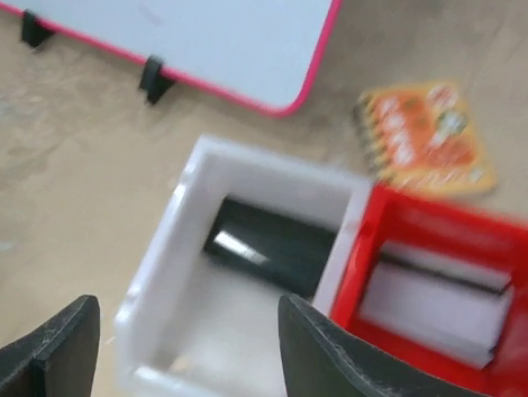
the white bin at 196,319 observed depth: 375 mm.
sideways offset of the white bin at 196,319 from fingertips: Right by 4 mm.
